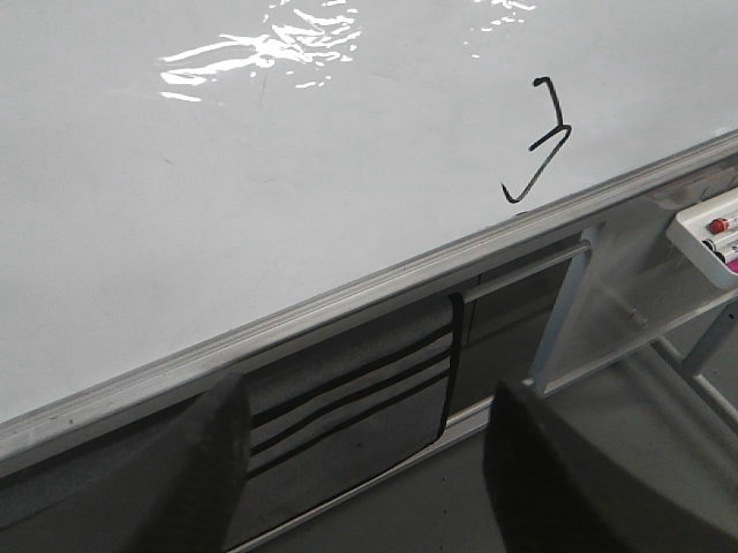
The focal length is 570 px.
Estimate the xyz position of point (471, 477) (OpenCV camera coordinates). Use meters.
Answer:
(0.194, 0.430, 1.096)

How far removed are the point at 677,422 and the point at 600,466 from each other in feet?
4.204

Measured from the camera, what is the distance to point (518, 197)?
0.386 meters

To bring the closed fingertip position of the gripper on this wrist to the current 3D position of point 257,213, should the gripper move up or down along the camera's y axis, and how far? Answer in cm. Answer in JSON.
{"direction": "up", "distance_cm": 5.6}

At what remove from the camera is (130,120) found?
0.289 meters

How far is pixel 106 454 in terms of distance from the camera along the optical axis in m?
0.408

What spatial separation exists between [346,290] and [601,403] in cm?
102.6

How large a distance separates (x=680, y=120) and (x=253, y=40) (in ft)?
1.023

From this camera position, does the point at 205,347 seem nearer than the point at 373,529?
Yes

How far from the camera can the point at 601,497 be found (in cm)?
7.4

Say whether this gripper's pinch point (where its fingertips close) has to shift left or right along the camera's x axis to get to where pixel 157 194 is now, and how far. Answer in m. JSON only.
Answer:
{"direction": "left", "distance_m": 0.111}

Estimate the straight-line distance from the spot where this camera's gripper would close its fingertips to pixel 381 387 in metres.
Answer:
0.402

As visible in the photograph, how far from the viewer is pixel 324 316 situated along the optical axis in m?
0.350

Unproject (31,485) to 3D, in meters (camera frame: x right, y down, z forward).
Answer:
(-0.232, 0.159, 0.393)

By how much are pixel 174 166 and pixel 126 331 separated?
94 mm

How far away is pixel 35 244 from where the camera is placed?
0.940ft

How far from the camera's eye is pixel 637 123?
406 mm

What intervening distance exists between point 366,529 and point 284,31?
0.959 m

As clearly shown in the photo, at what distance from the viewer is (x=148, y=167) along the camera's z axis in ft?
0.973

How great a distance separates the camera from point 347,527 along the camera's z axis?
1039 mm

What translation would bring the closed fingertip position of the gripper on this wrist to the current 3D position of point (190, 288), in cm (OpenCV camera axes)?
(-10.0, -1.3, 20.3)

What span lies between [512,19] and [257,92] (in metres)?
0.164

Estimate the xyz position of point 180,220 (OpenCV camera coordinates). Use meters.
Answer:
(-0.102, -0.018, 0.308)

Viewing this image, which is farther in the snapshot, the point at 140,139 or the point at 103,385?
the point at 103,385

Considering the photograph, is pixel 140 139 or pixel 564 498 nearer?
pixel 564 498

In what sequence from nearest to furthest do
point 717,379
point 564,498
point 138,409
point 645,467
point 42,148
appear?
point 564,498 → point 42,148 → point 138,409 → point 645,467 → point 717,379

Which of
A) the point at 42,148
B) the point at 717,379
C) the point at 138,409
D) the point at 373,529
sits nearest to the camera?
the point at 42,148
